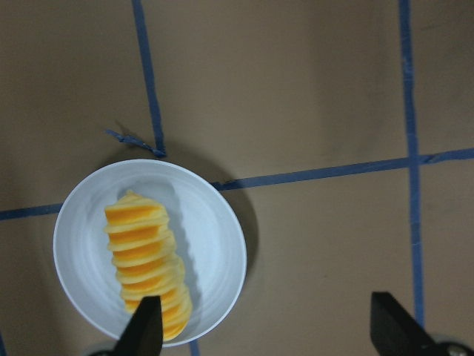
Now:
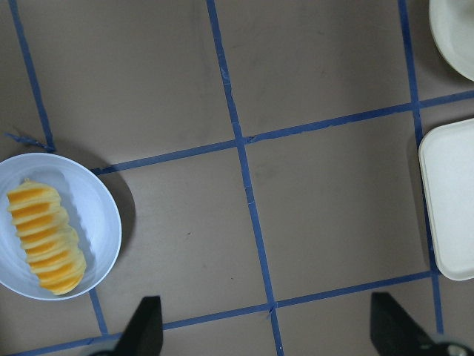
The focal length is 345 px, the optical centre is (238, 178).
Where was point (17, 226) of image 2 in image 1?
[115, 253]
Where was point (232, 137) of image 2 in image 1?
[404, 154]
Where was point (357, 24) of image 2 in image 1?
out of view
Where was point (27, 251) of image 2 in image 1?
[124, 285]
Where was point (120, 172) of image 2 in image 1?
[245, 190]
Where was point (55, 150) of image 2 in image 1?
[165, 156]
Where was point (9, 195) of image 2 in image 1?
[107, 211]
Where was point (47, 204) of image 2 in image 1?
[156, 227]
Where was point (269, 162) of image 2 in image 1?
[452, 191]
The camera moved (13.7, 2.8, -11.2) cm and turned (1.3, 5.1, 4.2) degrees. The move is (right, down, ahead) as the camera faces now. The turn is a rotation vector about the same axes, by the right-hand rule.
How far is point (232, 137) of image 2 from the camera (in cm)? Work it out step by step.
Same point in image 1: (404, 154)
Lens distortion: small
Without the rotation = (404, 154) rotated by (-1.3, -5.1, -4.2) degrees = (366, 152)
Parallax in x = 366 - 232 = 134 px
Pixels from centre = 366 - 238 = 128 px
Depth = (focal length · move right - pixels from centre · move ahead) / parallax = (345 · 13.7 - 128 · (-11.2)) / 134 = (4726.5 - (-1433.6)) / 134 = 6160.1 / 134 = 46.0 cm
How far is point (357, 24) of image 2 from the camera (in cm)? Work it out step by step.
Same point in image 1: out of view, so can't triangulate
Depth by eye ≈ 43.9 cm
